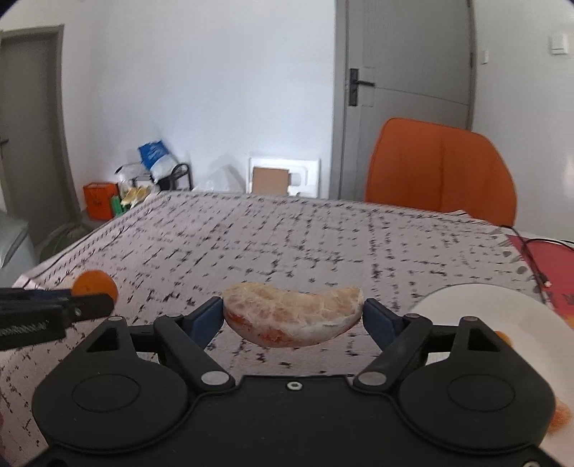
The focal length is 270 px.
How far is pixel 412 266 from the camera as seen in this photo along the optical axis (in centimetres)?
29.0

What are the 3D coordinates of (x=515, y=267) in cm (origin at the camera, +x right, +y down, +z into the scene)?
(30.5, 4.1, 27.5)

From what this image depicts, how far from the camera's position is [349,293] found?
13.3 cm

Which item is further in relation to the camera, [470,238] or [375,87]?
[375,87]

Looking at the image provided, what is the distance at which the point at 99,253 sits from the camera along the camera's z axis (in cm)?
30.1

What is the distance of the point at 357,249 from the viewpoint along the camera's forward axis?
0.320 metres

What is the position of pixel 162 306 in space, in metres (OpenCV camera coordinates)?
(-0.127, 0.066, 0.229)

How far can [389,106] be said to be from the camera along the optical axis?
136.1cm

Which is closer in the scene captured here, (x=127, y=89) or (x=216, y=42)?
(x=216, y=42)

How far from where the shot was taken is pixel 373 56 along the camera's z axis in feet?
4.062

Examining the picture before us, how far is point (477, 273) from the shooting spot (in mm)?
274

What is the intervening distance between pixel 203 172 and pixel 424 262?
1777 millimetres

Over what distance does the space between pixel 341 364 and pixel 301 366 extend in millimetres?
30

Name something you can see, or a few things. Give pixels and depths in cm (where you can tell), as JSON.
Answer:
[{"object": "peeled citrus segment", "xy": [292, 314], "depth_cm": 11.9}, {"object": "white plate", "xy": [477, 309], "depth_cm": 18.9}, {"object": "orange chair", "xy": [440, 169], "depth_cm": 64.4}, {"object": "black cable", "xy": [541, 276]}]

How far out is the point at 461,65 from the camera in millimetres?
1119

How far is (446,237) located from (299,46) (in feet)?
4.865

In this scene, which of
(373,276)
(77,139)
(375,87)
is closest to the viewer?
(373,276)

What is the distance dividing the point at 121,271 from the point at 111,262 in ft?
0.116
